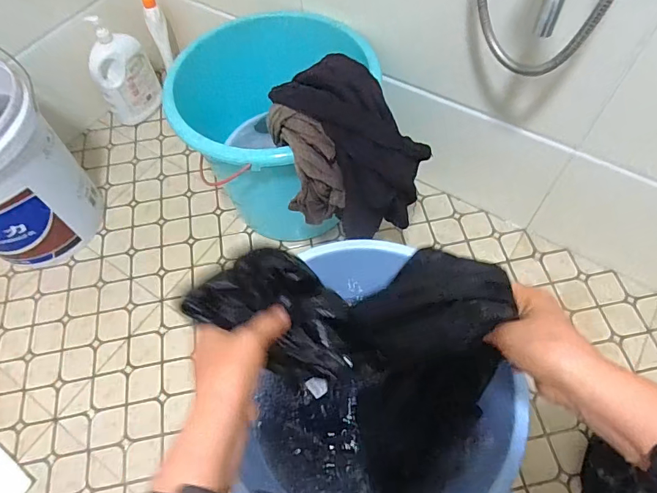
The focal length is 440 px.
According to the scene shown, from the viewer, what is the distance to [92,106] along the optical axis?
1205mm

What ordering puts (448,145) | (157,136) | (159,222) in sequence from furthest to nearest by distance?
(157,136) > (159,222) > (448,145)

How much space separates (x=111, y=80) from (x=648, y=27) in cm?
111.5

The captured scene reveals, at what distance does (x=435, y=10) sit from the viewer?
76.6 cm

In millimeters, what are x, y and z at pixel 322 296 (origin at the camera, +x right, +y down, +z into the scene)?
(-5, 47, 411)

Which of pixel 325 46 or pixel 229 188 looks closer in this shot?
pixel 325 46

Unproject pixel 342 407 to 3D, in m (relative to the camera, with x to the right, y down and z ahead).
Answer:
(0.021, 0.238, 0.646)

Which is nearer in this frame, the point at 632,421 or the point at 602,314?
the point at 632,421

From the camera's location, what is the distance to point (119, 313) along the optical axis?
97.2cm

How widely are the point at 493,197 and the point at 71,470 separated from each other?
1035mm

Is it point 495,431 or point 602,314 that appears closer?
point 495,431

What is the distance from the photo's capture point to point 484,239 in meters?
1.018

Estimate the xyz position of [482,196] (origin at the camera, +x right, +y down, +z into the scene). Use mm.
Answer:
(361, -116, 1024)

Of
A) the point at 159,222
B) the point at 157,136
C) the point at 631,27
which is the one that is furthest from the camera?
the point at 157,136

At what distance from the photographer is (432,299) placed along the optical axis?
38.1 cm

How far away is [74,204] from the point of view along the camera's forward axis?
0.973 meters

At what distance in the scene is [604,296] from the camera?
93.2cm

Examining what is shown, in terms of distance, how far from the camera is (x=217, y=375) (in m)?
0.342

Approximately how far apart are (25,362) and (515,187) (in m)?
1.118

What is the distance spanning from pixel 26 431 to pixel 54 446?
6.8 cm

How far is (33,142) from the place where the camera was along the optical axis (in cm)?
82.6

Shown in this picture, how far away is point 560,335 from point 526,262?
705 millimetres

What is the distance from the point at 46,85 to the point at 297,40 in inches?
27.44
